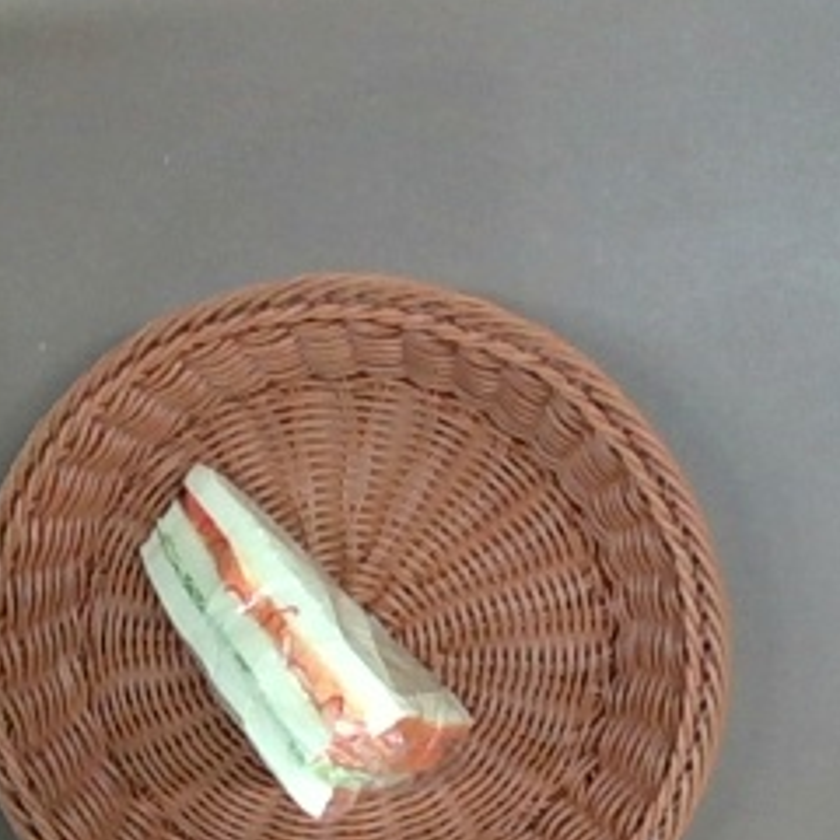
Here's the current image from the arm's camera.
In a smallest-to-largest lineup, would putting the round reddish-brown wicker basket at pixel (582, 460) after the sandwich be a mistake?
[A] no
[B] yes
[A] no

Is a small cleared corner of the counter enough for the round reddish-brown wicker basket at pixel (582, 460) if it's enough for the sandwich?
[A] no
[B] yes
[A] no

